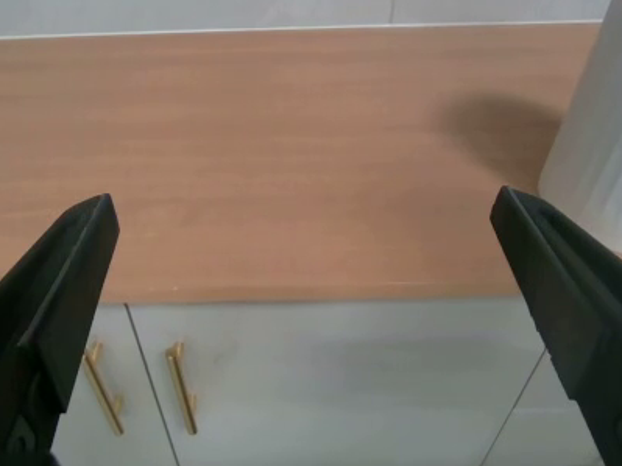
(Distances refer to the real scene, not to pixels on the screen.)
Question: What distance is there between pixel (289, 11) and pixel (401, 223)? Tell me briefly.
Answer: Between pixel (289, 11) and pixel (401, 223), the distance is 53.0 cm.

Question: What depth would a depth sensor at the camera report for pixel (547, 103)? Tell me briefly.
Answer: The depth of pixel (547, 103) is 66.7 cm.

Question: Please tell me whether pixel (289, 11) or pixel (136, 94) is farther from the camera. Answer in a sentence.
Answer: Between pixel (289, 11) and pixel (136, 94), the object deeper in the scene is pixel (289, 11).

